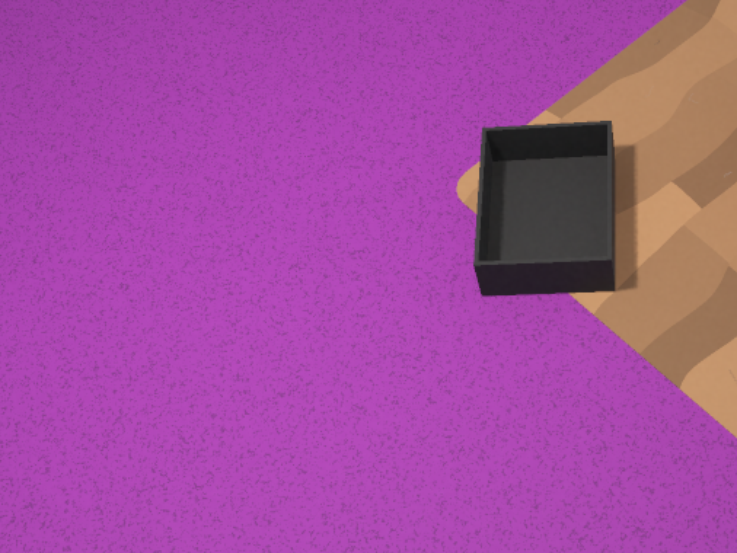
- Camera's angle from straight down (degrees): 36
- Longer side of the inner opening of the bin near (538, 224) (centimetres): 9.1
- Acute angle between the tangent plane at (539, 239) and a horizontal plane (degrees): 0
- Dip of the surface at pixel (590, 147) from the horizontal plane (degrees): 90
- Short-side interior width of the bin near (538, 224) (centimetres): 6.9
